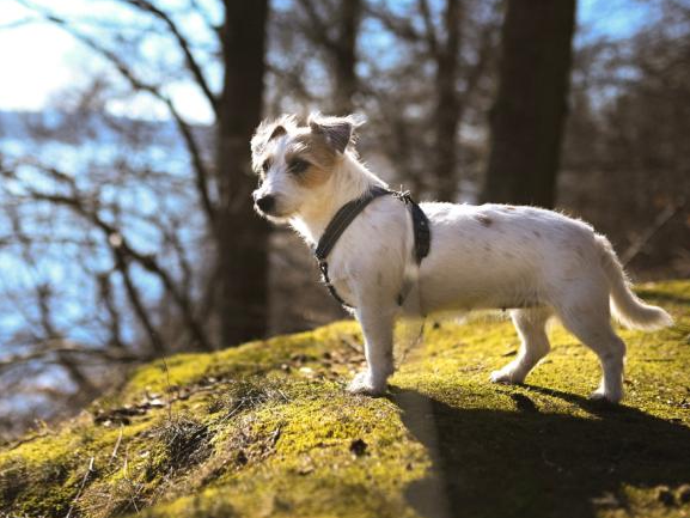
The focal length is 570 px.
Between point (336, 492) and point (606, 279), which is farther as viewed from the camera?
point (606, 279)

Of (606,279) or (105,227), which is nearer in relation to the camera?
(606,279)

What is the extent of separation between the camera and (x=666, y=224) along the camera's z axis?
15.2m

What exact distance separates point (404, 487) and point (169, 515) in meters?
1.04

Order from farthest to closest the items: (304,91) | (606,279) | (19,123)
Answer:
(304,91), (19,123), (606,279)

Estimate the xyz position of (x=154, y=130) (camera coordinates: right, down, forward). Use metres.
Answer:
(-3.62, -2.43, 10.45)

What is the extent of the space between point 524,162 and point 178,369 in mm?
5876

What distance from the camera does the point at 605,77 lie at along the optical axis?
17.5 m

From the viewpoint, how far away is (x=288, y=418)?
3531 millimetres

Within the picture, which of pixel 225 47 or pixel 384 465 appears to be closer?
pixel 384 465

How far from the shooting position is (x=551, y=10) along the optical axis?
8749mm

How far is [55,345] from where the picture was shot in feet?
31.7

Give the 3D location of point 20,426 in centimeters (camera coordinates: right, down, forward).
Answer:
(-336, 174, 559)

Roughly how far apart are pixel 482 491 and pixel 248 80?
9083 mm

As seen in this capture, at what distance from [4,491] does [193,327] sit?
6.74 m

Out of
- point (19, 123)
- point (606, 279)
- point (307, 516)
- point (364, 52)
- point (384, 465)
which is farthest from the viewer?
point (364, 52)

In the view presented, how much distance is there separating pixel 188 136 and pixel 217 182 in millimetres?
1130

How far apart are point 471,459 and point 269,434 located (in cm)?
118

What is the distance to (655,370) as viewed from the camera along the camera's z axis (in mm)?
4901

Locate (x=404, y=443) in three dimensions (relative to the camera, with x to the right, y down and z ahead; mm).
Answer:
(311, 978, 3048)

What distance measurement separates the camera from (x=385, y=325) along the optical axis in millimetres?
3994

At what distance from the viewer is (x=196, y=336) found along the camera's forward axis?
10728 millimetres

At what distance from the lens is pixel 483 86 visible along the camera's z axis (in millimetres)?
18526
